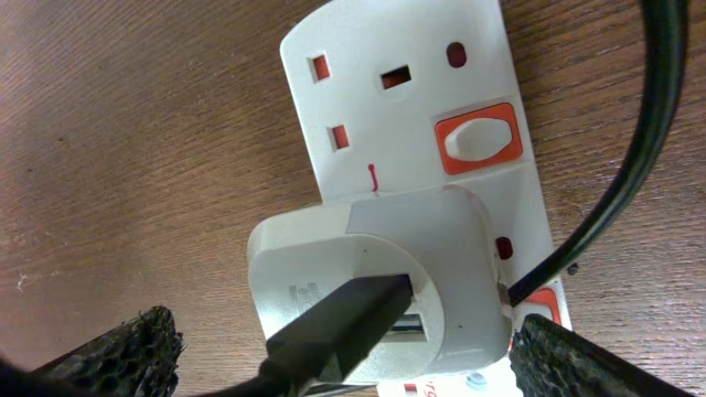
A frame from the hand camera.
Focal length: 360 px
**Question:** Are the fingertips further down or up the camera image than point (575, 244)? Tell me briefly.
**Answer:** In the camera image, the fingertips appear further down.

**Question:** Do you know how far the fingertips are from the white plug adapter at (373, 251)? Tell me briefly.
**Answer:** The white plug adapter at (373, 251) sits 2.8 centimeters from the gripper's fingertips.

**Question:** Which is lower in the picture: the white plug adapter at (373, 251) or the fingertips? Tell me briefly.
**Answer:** The fingertips are lower in the picture.

